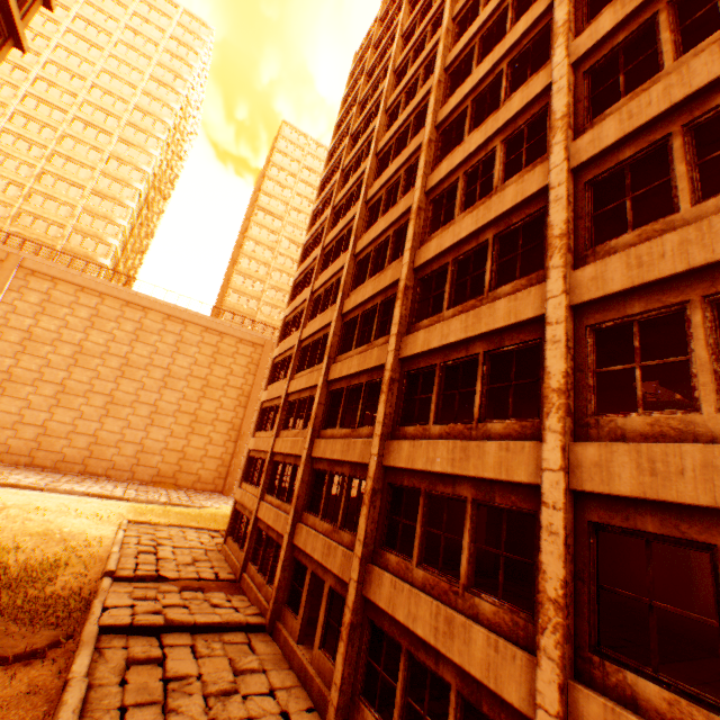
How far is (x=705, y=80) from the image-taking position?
5367mm

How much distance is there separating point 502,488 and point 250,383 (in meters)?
39.7

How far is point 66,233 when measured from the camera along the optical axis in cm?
4400

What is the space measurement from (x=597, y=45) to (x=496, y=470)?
905 centimetres

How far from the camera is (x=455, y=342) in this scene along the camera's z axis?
8.55 m

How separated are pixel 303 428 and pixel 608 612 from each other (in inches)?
454

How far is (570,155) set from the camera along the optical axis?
7.18m

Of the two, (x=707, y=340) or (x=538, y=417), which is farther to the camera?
(x=538, y=417)

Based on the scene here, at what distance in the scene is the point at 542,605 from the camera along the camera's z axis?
503 centimetres

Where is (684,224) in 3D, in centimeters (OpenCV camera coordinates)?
(464, -194, 514)

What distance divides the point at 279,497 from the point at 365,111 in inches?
921

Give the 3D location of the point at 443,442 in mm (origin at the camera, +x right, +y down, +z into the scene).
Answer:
(1816, 1792, 7801)

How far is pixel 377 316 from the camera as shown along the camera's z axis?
12773mm

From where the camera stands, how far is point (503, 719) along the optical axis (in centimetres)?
521

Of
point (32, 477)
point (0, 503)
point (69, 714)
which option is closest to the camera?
point (69, 714)

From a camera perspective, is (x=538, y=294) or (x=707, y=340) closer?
(x=707, y=340)

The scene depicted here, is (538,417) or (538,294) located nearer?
(538,417)

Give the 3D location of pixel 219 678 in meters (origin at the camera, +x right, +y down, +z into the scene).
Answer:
(-3.45, 7.86, 8.88)

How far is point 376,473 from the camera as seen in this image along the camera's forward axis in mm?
9422

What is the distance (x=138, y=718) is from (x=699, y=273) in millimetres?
12591

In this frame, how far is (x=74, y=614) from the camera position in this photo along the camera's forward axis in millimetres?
10930

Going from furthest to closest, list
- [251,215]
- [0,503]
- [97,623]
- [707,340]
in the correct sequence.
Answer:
1. [251,215]
2. [0,503]
3. [97,623]
4. [707,340]

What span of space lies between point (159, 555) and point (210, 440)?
2311cm
